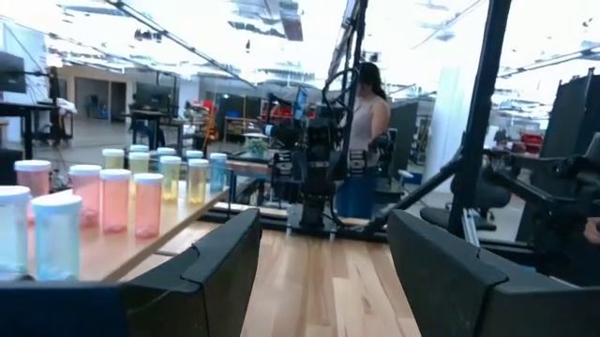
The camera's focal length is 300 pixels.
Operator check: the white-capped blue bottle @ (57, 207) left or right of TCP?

Left.

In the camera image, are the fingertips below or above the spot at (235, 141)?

Below.

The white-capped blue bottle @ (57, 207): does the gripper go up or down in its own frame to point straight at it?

Down.

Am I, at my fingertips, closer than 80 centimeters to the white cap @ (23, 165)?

Yes.

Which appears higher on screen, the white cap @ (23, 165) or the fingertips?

The white cap @ (23, 165).

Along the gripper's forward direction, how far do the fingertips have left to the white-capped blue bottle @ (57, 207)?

7.3 centimeters.

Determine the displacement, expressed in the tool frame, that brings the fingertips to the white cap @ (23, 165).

Left 27.8 centimeters, down 3.8 centimeters, forward 17.5 centimeters.

